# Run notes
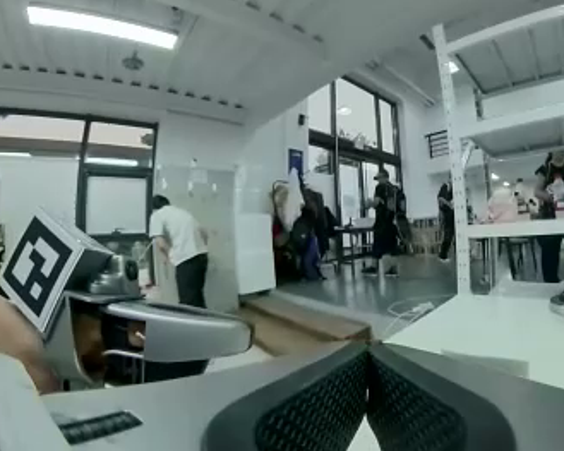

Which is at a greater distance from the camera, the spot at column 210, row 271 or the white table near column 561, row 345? the spot at column 210, row 271
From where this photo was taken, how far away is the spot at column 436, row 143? 5.58 meters
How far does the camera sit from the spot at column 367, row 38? 1.87 meters
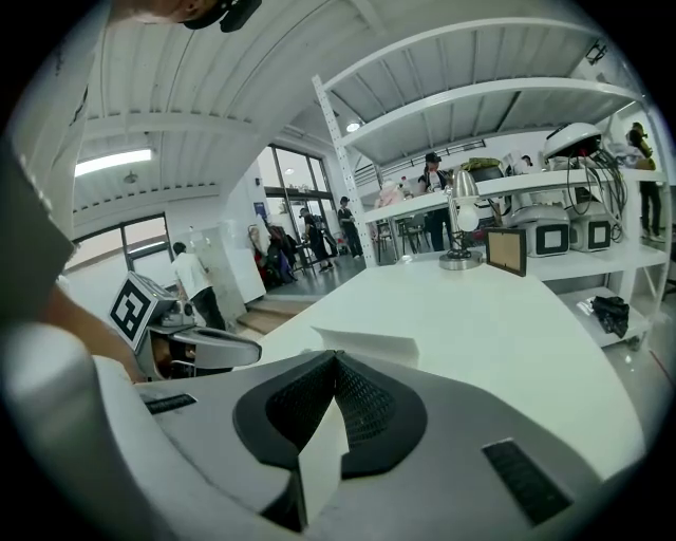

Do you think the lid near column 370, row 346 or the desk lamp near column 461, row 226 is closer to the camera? the lid
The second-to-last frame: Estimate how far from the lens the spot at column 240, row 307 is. 3.33 meters
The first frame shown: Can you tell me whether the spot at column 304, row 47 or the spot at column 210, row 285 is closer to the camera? the spot at column 304, row 47
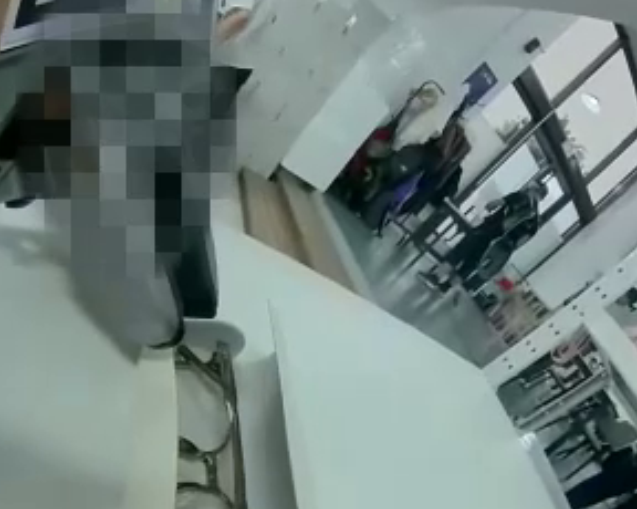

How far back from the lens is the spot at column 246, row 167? 3.17 meters
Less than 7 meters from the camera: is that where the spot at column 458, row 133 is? yep
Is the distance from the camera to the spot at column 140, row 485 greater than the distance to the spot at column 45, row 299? nope
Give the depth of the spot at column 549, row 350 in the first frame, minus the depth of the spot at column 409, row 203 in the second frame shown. -0.31 meters
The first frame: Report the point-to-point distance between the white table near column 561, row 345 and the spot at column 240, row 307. 3.30 meters
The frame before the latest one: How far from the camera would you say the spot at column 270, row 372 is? 0.07 meters
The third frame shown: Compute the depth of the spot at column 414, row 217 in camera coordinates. 4.21 meters
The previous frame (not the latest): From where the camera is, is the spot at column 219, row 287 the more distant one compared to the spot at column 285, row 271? nope
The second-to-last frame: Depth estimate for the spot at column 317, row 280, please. 3.01 meters
